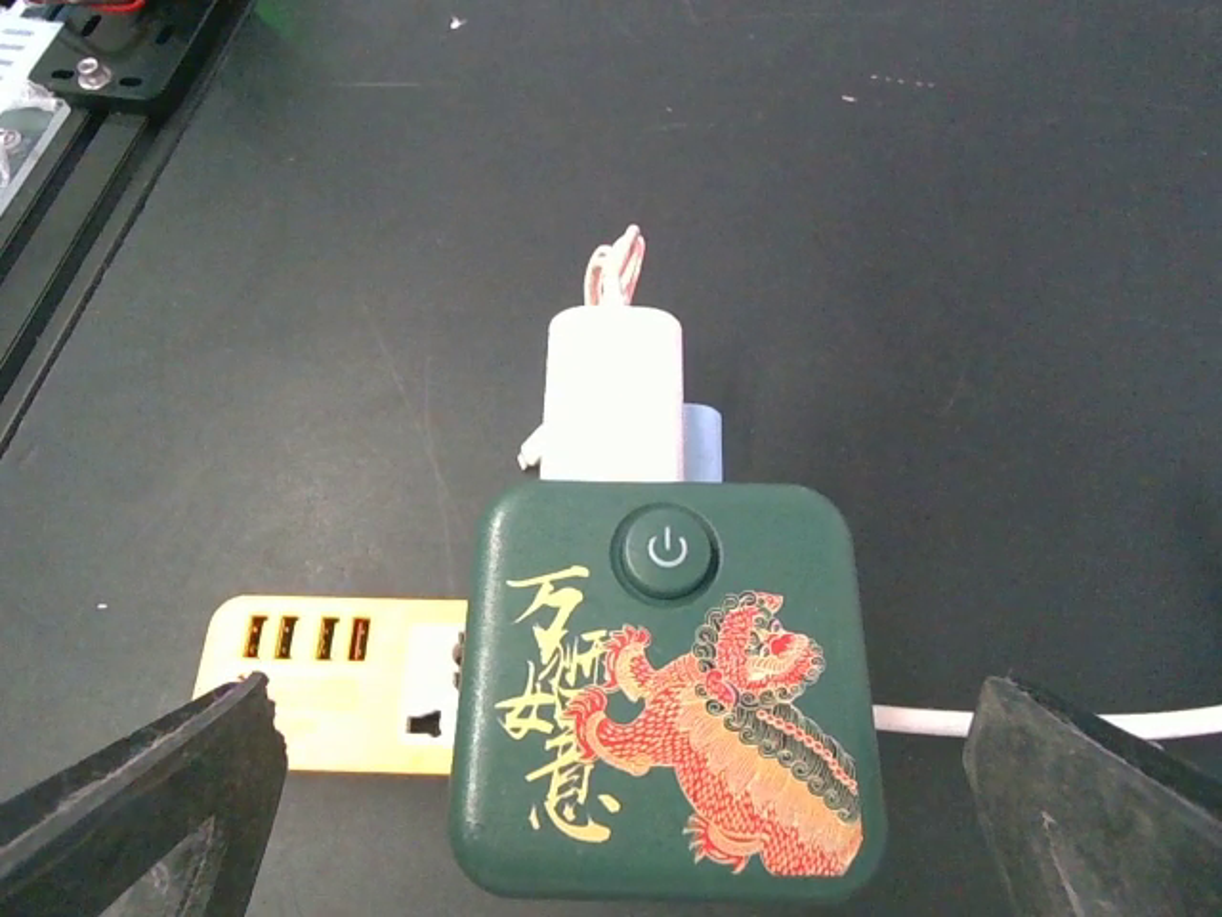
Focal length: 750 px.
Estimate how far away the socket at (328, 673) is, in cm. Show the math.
True size ≈ 4.9 cm
Opposite edges: (326, 769), (331, 598)
Size in the image = √((331 − 326)² + (769 − 598)²) = 171 px
Distance from the camera = focal length × true size / size in the image = 750 × 4.9 / 171 = 21.5 cm
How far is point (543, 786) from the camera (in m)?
0.09
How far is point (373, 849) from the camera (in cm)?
22.3
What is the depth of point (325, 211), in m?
0.33
